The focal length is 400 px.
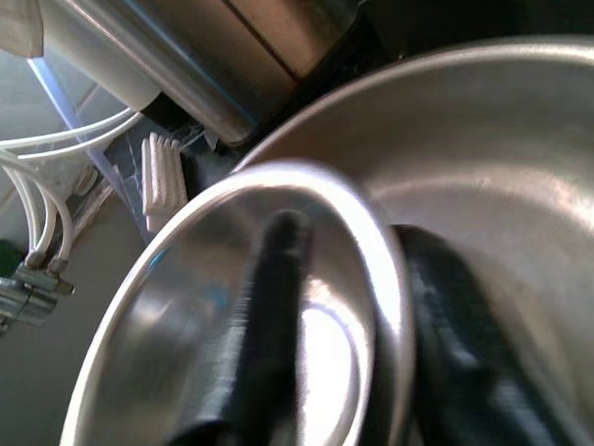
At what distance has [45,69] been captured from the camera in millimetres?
351

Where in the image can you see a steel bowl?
[311,280]

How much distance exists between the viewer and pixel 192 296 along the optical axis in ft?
0.467

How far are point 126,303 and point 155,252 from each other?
0.020 meters

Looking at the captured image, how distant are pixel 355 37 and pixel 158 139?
0.529 feet

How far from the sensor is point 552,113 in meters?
0.103

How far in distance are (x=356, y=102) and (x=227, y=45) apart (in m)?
0.096

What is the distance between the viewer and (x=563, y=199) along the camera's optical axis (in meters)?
0.109

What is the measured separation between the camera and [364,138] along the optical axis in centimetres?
14.3

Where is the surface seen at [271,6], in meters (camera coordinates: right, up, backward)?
(-0.012, 0.105, -0.189)

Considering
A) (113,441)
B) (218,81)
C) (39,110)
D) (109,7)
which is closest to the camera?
(113,441)

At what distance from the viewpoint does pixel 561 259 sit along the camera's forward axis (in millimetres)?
106

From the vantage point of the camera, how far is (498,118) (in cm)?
11.4

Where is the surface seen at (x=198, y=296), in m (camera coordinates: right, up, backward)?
(-0.035, -0.027, -0.142)

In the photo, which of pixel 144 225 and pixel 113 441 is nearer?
pixel 113 441

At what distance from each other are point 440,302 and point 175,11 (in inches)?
7.12

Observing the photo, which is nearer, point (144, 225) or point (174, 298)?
point (174, 298)

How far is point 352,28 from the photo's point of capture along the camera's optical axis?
0.211 meters
